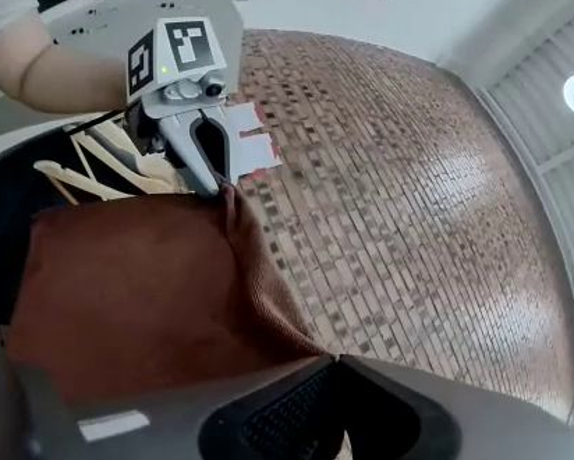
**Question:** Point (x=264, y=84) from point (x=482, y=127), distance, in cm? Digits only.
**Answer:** 260.3

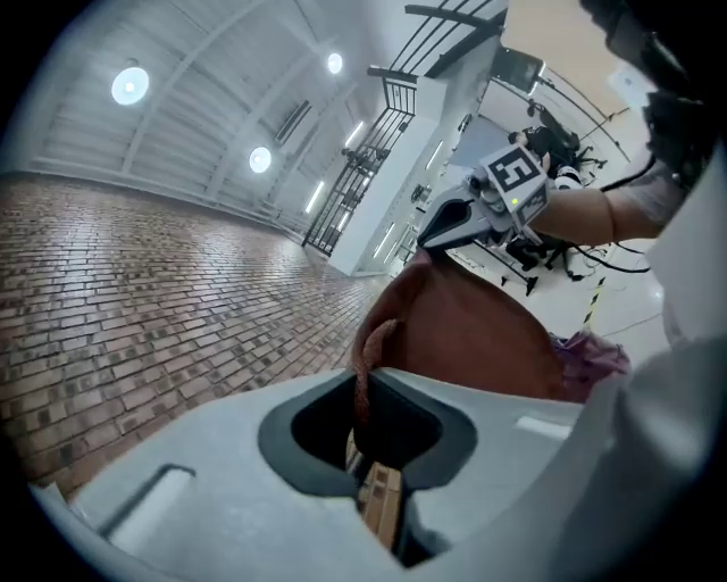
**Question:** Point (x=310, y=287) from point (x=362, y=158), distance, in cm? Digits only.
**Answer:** 373.1

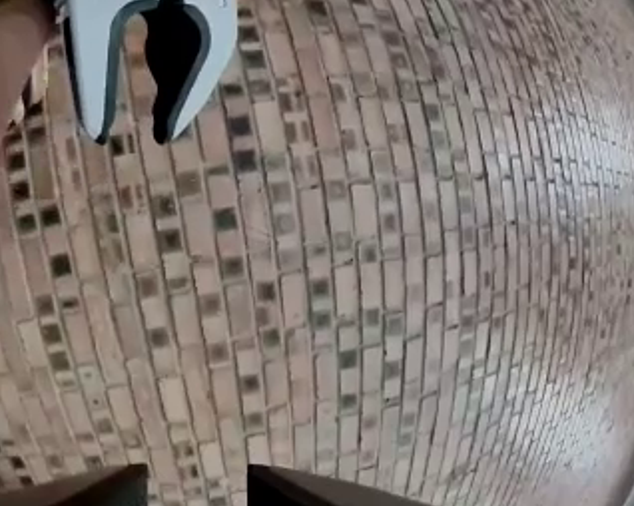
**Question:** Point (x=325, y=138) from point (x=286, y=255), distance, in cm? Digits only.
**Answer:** 27.2

